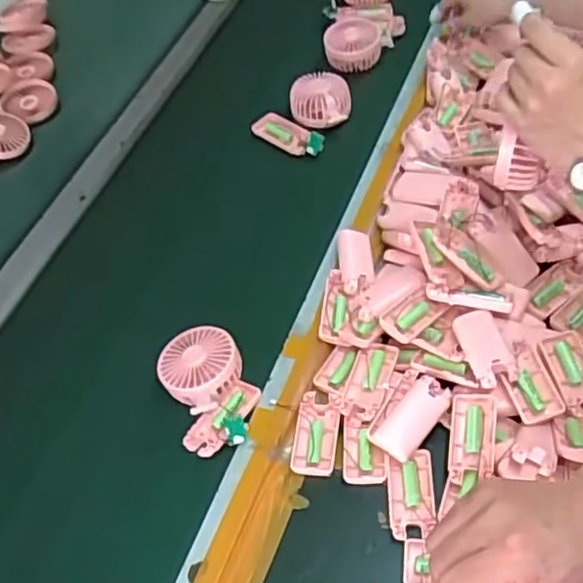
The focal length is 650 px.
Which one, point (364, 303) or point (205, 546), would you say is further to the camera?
point (364, 303)

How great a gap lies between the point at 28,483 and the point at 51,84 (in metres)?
0.692

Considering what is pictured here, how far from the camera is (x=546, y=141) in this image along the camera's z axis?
575 millimetres

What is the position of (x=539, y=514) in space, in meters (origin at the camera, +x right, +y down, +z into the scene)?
(0.131, 0.118, 0.322)

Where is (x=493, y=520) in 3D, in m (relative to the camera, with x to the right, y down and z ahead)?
(0.106, 0.121, 0.323)

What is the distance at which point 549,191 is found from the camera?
2.715 feet

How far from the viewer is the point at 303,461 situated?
67.9cm

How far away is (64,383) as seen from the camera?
946mm

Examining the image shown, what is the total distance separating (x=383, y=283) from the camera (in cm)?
78.7

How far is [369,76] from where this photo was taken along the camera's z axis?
1114 mm

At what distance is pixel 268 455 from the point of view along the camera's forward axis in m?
0.685

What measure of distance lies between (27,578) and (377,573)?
0.455 m

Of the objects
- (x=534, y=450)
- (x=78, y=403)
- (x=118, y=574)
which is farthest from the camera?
(x=78, y=403)

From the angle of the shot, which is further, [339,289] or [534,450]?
[339,289]

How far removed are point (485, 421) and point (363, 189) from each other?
0.450 metres

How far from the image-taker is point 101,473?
90.5 centimetres

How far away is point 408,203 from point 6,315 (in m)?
0.534

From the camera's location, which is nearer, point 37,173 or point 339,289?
point 339,289

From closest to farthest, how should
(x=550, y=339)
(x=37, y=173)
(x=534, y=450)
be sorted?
(x=534, y=450)
(x=550, y=339)
(x=37, y=173)

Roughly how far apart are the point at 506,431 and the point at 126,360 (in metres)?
0.610

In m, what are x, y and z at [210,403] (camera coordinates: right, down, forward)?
(-0.086, 0.125, 0.714)

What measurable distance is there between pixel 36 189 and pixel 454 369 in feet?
2.503

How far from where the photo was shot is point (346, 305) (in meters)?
0.781
